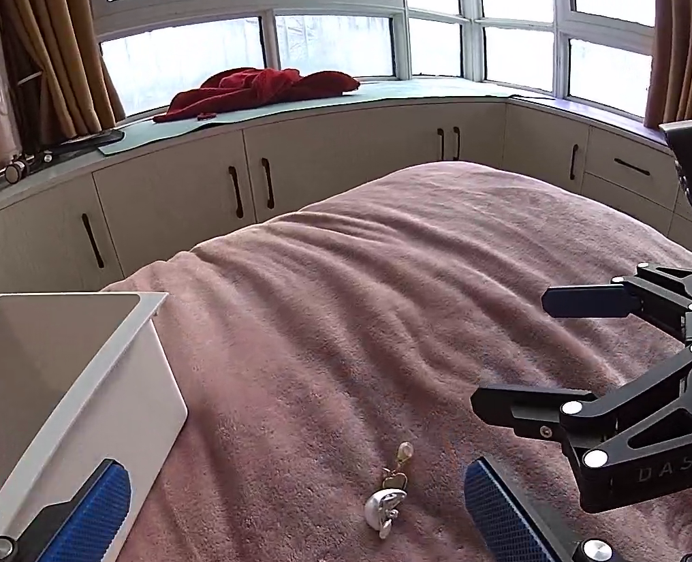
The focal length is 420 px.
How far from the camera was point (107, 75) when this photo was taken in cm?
107.3

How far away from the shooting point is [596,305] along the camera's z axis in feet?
0.678

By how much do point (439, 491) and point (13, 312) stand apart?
319 millimetres

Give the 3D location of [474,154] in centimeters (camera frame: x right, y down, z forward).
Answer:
(46.6, -46.4, 141.7)

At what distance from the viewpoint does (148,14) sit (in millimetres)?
1114

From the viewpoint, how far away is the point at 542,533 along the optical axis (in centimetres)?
7.1

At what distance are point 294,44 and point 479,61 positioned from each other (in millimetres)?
1117

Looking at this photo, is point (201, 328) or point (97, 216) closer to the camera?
point (201, 328)

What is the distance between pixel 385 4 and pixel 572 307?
1.930 meters

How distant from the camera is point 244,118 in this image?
0.917 m

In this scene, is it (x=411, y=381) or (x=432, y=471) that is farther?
(x=411, y=381)

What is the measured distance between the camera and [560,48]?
162.7 cm

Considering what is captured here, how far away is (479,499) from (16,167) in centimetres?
109.2

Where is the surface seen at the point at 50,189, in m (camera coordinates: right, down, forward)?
(-0.592, -0.215, 0.690)

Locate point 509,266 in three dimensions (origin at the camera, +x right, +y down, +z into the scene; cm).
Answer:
(15.2, -1.8, 37.0)

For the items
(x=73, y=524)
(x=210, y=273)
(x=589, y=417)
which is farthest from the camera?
(x=210, y=273)

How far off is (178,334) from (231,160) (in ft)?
2.284

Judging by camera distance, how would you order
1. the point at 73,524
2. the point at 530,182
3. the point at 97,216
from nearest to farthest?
the point at 73,524 < the point at 530,182 < the point at 97,216

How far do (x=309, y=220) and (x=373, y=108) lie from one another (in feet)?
2.382

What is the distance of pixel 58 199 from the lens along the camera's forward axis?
27.95 inches

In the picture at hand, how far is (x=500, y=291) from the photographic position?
33.4cm

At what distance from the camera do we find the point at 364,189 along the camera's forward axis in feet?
1.965
